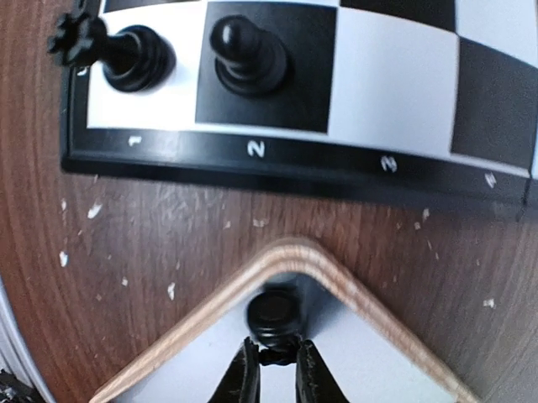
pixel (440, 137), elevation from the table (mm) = 16
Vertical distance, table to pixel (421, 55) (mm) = 17
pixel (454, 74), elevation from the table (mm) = 17
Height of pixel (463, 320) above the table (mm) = 0
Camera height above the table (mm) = 82
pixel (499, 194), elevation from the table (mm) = 16
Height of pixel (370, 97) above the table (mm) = 16
